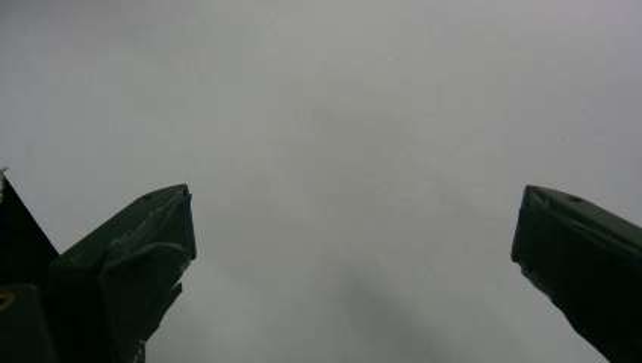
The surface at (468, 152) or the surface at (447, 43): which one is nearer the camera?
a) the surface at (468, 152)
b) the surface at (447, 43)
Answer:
a) the surface at (468, 152)
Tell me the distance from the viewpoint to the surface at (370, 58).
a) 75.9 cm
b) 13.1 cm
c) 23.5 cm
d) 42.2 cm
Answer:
c) 23.5 cm
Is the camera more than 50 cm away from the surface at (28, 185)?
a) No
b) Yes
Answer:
a) No
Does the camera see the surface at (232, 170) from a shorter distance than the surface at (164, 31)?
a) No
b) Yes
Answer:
b) Yes
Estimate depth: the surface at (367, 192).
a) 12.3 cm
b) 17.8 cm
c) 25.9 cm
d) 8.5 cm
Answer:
b) 17.8 cm
